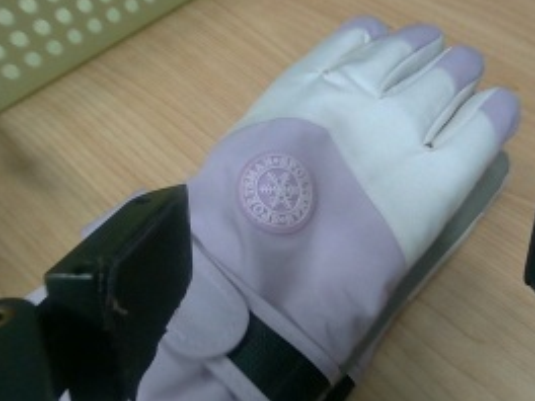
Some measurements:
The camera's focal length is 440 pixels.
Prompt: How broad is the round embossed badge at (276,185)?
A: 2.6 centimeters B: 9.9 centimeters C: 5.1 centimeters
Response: A

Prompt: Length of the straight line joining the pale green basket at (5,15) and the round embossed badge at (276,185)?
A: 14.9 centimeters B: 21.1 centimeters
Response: B

